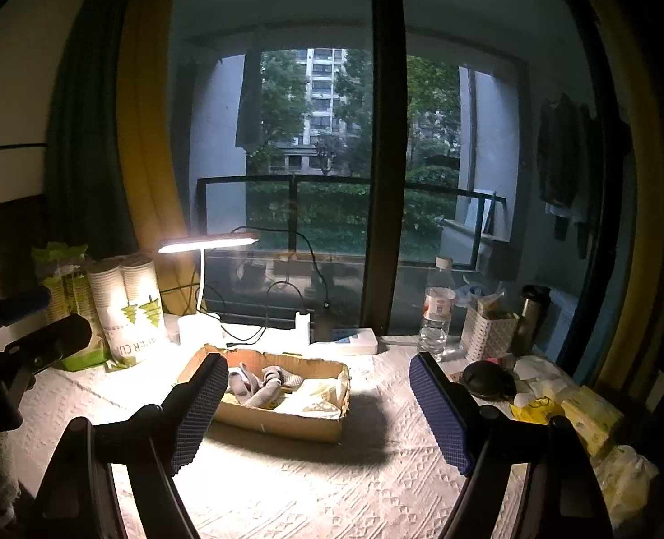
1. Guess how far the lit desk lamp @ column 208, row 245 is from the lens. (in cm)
about 38.5 centimetres
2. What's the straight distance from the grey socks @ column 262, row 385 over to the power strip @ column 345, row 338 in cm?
about 23.8 centimetres
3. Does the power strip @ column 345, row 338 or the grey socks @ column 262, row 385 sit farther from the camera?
the power strip
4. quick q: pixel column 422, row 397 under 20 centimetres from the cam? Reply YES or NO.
YES
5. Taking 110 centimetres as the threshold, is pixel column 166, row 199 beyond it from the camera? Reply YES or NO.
NO
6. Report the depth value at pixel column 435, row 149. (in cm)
about 64.6 centimetres
